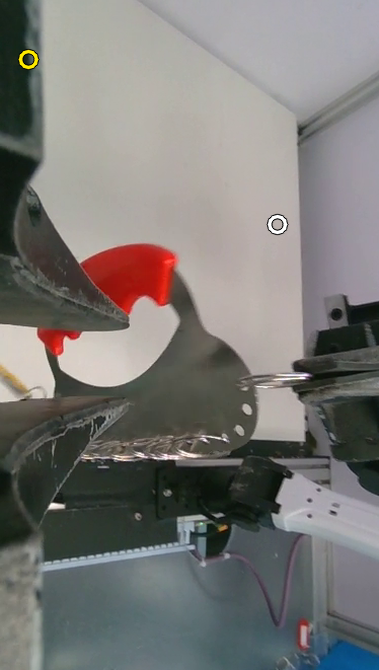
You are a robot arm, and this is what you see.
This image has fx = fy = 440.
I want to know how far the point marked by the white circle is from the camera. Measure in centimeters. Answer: About 88.2 cm.
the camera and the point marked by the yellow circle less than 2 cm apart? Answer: nope
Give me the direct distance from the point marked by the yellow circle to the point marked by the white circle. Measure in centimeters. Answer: I'd say 88.8 cm.
